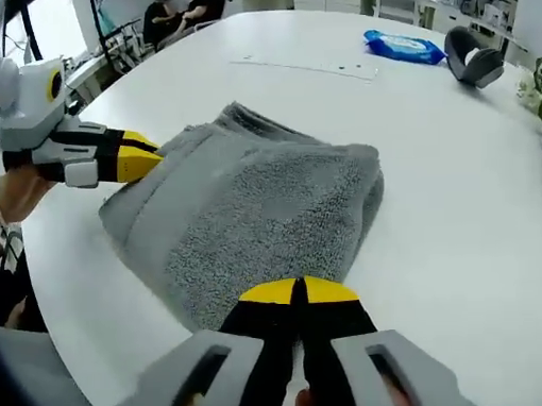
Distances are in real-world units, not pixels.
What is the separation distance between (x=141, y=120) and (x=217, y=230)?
0.31 meters

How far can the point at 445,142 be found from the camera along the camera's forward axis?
0.20m

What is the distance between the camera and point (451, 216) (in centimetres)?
15.6

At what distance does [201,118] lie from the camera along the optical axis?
289 mm

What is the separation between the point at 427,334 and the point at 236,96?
1.189ft

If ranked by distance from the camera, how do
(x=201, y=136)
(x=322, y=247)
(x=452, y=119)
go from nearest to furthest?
(x=322, y=247)
(x=201, y=136)
(x=452, y=119)

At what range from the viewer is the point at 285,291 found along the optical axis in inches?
3.76

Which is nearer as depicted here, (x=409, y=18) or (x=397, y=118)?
(x=397, y=118)

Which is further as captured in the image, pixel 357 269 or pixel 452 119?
pixel 452 119

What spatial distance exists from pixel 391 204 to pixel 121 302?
263 mm

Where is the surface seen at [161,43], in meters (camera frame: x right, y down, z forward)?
(-1.130, -1.500, 1.586)

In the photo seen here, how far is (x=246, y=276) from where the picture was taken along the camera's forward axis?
125 mm

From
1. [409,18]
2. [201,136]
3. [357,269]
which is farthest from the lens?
[409,18]

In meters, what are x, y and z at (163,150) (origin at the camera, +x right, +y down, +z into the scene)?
(-0.105, -0.048, 0.195)

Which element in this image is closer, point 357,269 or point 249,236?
point 249,236

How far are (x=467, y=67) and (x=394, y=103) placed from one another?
0.637 ft

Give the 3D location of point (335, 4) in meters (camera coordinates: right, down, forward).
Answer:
(0.641, -2.106, 1.630)

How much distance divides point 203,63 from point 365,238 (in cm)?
48.8

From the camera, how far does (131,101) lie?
0.39 meters

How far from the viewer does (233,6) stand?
2.11 m

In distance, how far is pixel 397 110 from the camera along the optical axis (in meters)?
0.24

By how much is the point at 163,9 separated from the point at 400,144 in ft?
11.93

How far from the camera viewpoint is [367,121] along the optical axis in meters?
0.24
